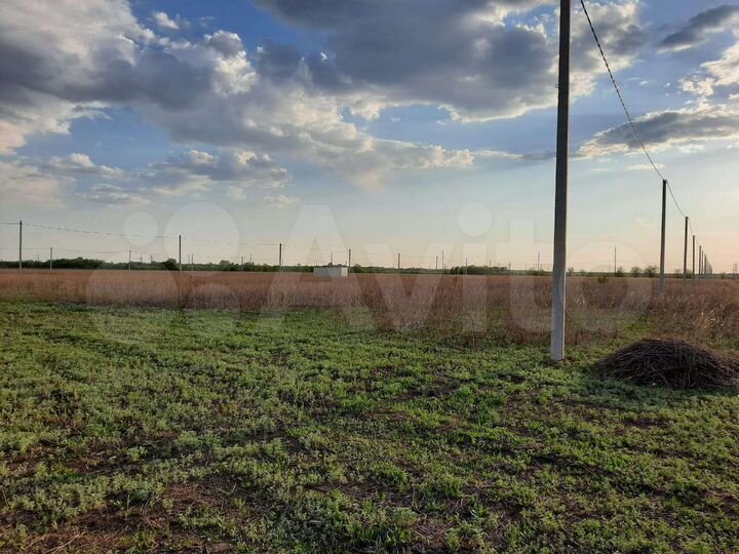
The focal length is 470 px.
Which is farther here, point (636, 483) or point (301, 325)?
point (301, 325)

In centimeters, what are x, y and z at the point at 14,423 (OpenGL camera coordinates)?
(-306, -126, -405)

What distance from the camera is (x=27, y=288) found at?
16781mm

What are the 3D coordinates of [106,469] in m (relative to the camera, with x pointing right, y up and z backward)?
(-1.83, -1.34, -3.26)

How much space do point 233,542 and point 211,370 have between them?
395cm

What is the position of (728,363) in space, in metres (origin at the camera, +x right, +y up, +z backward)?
(4.64, -1.12, -6.07)

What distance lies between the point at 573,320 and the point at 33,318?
12.3 m

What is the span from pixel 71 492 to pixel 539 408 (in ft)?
13.1

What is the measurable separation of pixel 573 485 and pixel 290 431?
2198mm

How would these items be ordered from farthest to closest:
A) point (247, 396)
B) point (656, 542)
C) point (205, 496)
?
1. point (247, 396)
2. point (205, 496)
3. point (656, 542)

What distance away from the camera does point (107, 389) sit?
5141mm

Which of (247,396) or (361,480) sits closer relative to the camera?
(361,480)

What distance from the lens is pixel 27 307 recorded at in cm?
1277

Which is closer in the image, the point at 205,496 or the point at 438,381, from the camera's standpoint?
the point at 205,496

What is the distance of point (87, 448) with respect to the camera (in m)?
3.61

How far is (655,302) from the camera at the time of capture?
14.3 meters

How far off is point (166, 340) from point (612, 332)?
8476 millimetres

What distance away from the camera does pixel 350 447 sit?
368 centimetres

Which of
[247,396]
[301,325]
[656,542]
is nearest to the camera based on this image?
[656,542]

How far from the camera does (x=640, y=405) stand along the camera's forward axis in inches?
193

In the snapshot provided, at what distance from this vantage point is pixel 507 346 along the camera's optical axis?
26.4 feet

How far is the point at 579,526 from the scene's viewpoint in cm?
255

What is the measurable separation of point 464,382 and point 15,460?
4.38 m
